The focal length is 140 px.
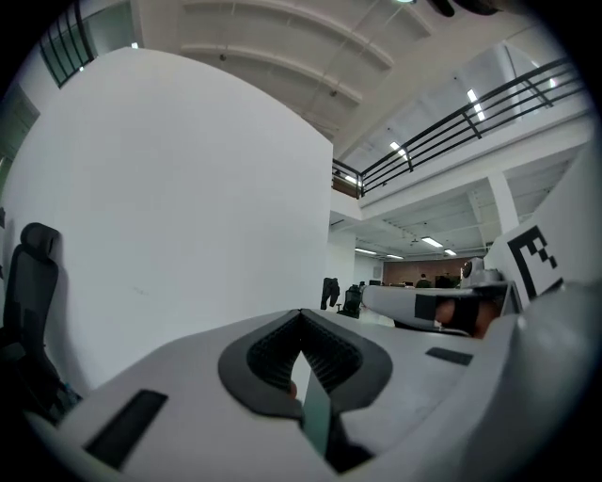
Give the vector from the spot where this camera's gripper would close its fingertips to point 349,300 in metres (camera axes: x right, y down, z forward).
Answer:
(1.384, 1.643, 3.658)

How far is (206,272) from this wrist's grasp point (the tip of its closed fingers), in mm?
518

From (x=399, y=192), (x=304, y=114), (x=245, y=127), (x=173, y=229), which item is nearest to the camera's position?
(x=173, y=229)

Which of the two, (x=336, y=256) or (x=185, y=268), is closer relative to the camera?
(x=185, y=268)

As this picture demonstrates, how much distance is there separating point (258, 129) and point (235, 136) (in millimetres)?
137

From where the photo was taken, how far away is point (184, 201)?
46.5 cm

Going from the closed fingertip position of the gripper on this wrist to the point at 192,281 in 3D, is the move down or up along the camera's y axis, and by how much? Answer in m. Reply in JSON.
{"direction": "down", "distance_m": 0.095}

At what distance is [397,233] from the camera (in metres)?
3.557

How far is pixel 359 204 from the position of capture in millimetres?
2916

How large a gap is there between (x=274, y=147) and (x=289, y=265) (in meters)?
0.602

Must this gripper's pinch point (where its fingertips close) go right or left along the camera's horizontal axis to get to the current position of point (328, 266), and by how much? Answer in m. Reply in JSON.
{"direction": "right", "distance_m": 0.819}

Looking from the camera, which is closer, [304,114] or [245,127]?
[245,127]

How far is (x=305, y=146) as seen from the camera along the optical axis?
0.733m

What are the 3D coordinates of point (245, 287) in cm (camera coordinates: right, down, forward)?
(-21.9, 18.1, 52.1)

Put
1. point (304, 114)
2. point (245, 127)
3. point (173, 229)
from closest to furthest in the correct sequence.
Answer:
point (173, 229), point (245, 127), point (304, 114)

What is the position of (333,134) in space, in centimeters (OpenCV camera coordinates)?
(124.7, -411.2, 458.2)

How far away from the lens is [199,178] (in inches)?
19.58

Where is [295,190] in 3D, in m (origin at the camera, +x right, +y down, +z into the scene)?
(-0.024, -0.249, 0.666)

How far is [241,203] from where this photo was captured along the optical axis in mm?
556

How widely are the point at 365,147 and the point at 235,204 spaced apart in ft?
21.700

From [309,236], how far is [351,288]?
377.0cm

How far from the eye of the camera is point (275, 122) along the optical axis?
0.676 metres

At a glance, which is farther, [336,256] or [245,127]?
[336,256]

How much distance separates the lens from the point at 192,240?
0.466m

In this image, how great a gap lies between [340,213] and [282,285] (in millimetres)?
2377

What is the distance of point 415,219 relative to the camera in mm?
2905

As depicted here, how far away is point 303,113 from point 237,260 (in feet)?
18.788
